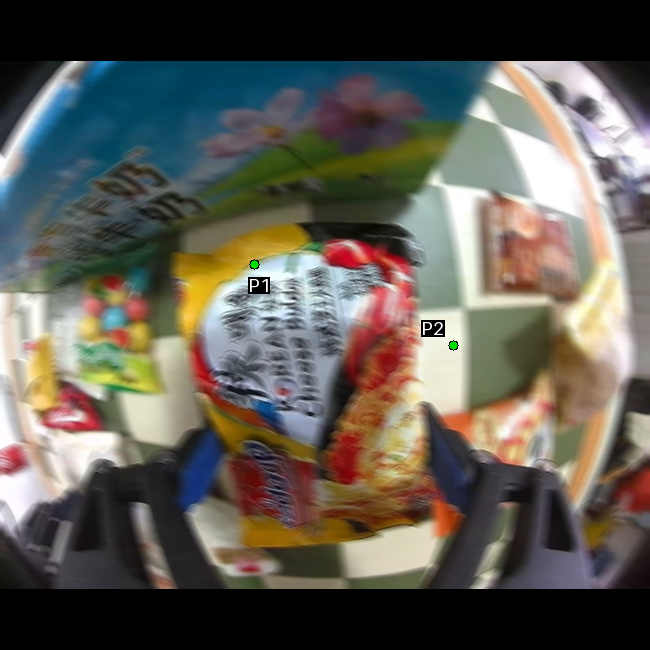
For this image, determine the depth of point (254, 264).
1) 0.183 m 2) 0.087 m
2) 0.087 m
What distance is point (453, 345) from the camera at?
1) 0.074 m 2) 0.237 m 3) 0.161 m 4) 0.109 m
4) 0.109 m
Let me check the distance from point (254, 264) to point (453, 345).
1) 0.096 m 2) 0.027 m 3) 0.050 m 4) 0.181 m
1) 0.096 m
